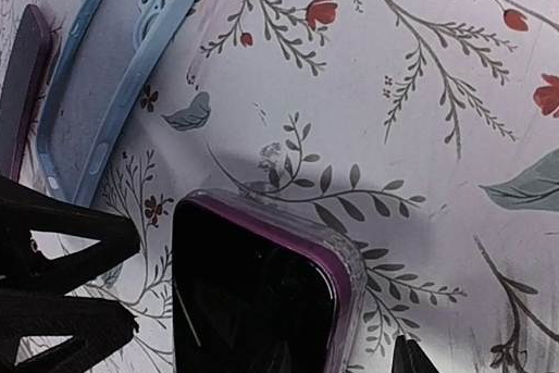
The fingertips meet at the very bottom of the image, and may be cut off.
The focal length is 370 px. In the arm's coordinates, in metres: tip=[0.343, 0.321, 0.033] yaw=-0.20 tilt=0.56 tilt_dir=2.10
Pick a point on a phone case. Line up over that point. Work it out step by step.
Phone case: at (110, 73)
Going straight down, the gripper lands at: (347, 348)
Error right in the picture: about -0.126 m
Error up in the picture: about 0.100 m
Picture right, in the arm's axes = (cos(yaw), sin(yaw)) = (cos(-0.20), sin(-0.20)) = (0.980, -0.199)
Picture up, in the arm's axes = (-sin(yaw), cos(yaw)) = (0.199, 0.980)
Move = error right * picture right + error up * picture up = -0.126 * (0.980, -0.199) + 0.100 * (0.199, 0.980) = (-0.104, 0.123) m
Goal = tip + move = (0.343, 0.321) + (-0.104, 0.123) = (0.239, 0.444) m
Length of the move = sqrt((-0.104)^2 + 0.123^2) = 0.161 m
Already lined up (within 0.02 m)? 0.161 >= 0.02, so no
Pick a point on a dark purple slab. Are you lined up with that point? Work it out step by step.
Dark purple slab: at (17, 85)
Going straight down, the gripper lands at: (347, 348)
Error right in the picture: about -0.261 m
Error up in the picture: about 0.116 m
Picture right, in the arm's axes = (cos(yaw), sin(yaw)) = (cos(-0.20), sin(-0.20)) = (0.980, -0.199)
Picture up, in the arm's axes = (-sin(yaw), cos(yaw)) = (0.199, 0.980)
Move = error right * picture right + error up * picture up = -0.261 * (0.980, -0.199) + 0.116 * (0.199, 0.980) = (-0.233, 0.166) m
Goal = tip + move = (0.343, 0.321) + (-0.233, 0.166) = (0.110, 0.487) m
Length of the move = sqrt((-0.233)^2 + 0.166^2) = 0.286 m
Lined up (within 0.02 m)? 0.286 >= 0.02, so no
